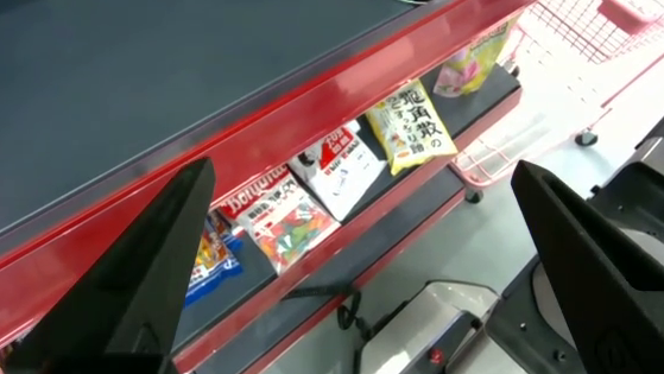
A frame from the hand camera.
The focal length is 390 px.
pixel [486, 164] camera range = 1260mm
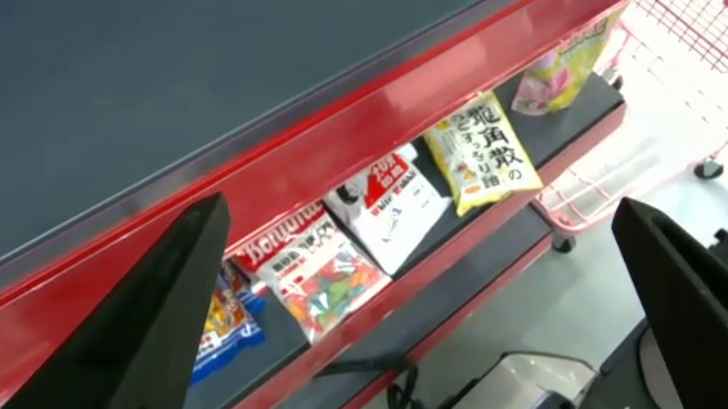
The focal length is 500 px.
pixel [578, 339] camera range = 1187mm
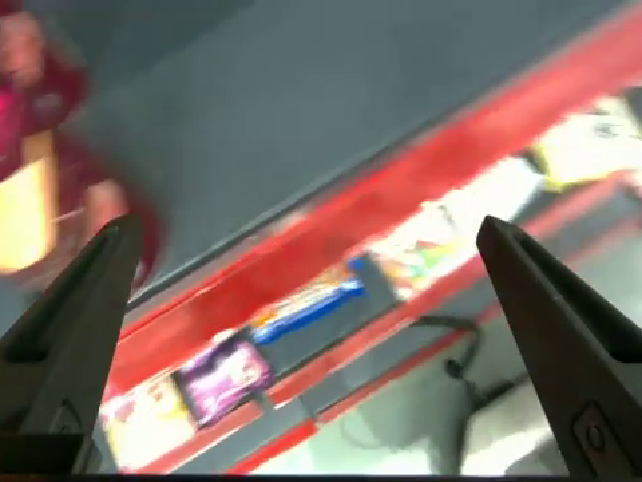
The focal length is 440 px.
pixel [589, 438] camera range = 88mm
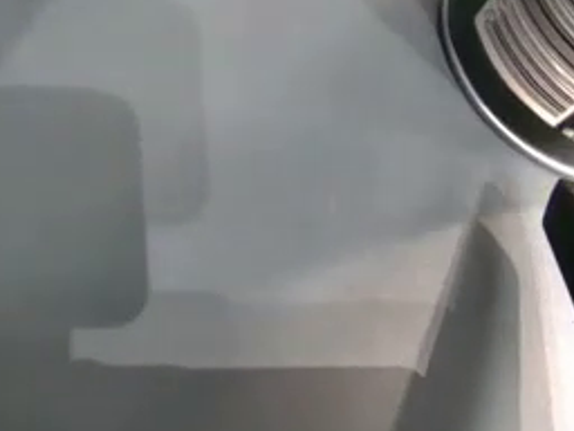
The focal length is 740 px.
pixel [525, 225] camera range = 153mm
